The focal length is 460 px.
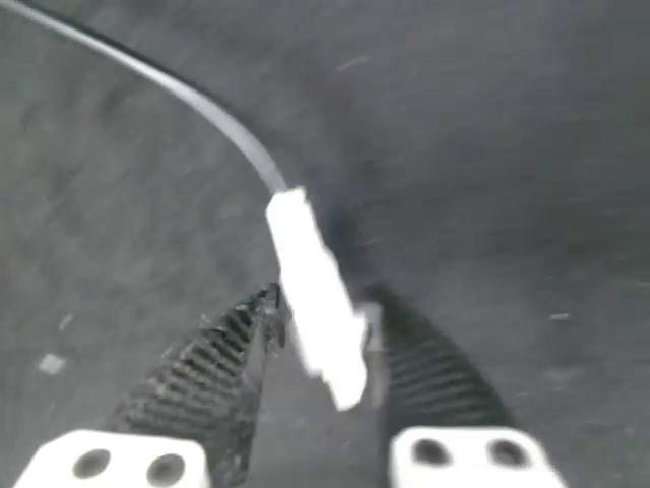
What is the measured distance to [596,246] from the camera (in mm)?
126

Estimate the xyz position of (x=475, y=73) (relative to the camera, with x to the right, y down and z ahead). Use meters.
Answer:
(0.036, -0.038, 0.108)

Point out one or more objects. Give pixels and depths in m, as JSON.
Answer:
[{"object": "white plug", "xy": [306, 255], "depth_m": 0.112}]

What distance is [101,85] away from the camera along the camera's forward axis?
113 mm

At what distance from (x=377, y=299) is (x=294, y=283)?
34 millimetres

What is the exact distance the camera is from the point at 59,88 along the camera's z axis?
114 millimetres

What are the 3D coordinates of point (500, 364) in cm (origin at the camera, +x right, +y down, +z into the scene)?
(5.7, 4.0, 14.6)

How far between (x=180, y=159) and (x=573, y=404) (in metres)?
0.144

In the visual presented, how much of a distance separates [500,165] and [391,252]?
0.036 metres

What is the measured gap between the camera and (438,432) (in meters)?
0.078

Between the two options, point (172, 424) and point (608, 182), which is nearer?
point (172, 424)

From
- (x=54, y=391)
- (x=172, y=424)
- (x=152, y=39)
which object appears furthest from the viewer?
(x=54, y=391)

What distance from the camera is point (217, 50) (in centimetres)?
10.8

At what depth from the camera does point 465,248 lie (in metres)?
0.128

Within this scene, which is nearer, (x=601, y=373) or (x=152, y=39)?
(x=152, y=39)

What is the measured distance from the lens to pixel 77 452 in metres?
0.073

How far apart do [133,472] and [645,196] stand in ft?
0.429

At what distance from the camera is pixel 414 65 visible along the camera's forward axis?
10.8cm
